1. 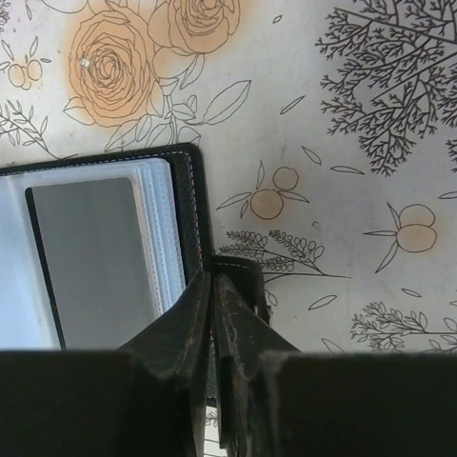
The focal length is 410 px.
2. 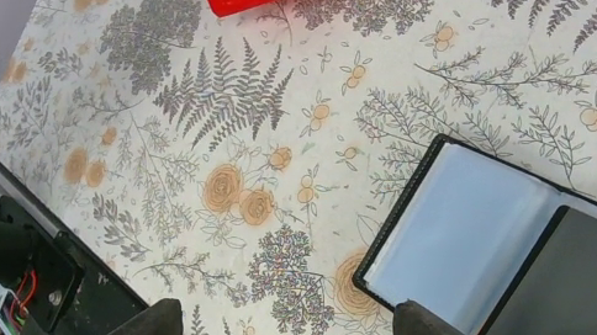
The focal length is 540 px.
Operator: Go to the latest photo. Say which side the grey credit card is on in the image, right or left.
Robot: right
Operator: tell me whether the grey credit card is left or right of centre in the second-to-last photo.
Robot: left
